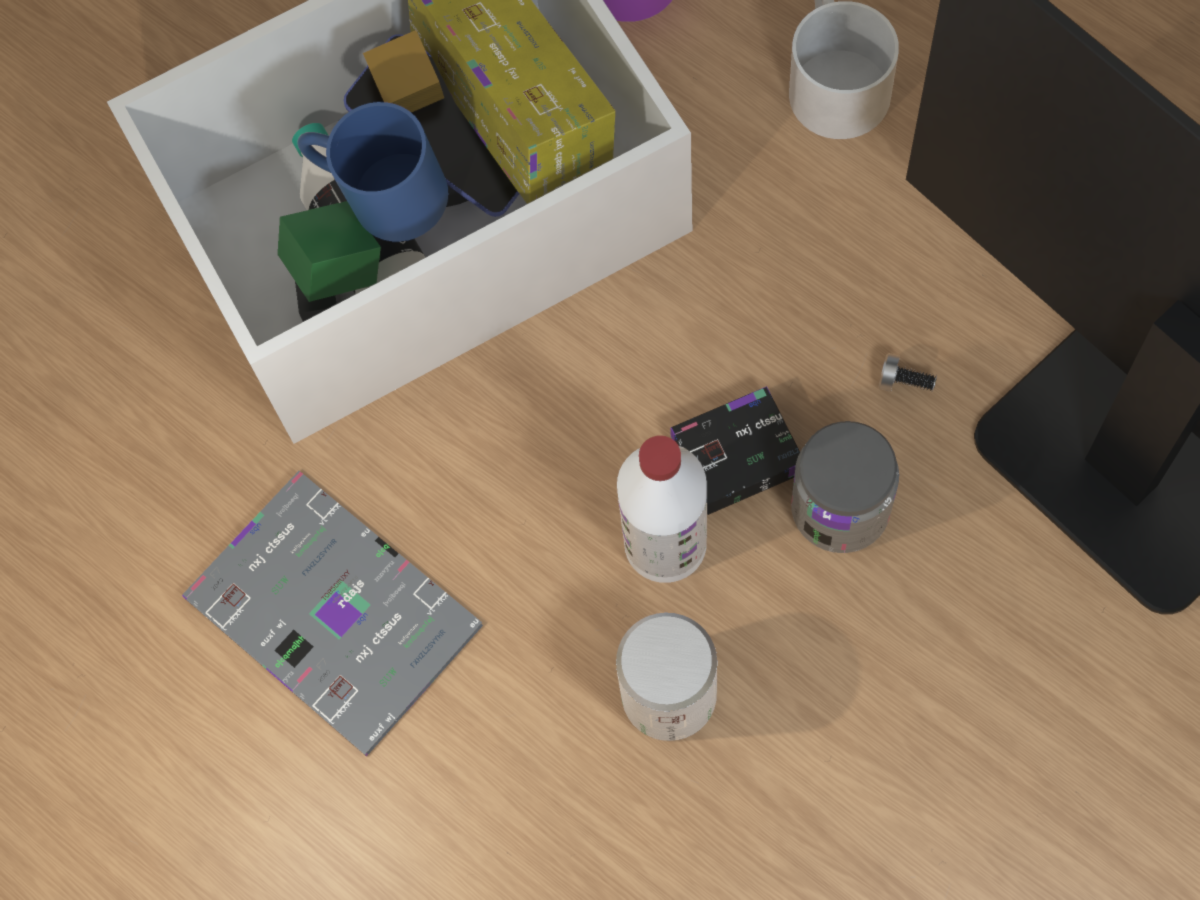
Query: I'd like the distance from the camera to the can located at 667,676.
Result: ~1.5 metres
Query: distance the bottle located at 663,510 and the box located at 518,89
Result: ~0.4 metres
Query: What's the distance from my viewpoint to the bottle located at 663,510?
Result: ~1.5 metres
